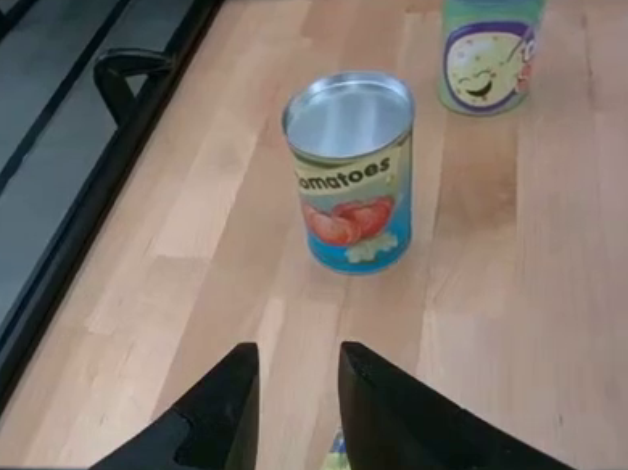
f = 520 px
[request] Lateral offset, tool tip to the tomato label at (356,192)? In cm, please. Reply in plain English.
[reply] 4.5 cm to the right to line up with the tomato label at (356,192).
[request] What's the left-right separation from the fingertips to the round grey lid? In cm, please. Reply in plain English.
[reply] 4.0 cm to the right or so.
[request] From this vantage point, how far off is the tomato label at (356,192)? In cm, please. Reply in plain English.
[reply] 26.9 cm or so.
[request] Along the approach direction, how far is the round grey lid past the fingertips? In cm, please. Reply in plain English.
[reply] Something like 17.9 cm.
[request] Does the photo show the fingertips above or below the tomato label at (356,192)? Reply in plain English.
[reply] In the photo, the fingertips are below the tomato label at (356,192).
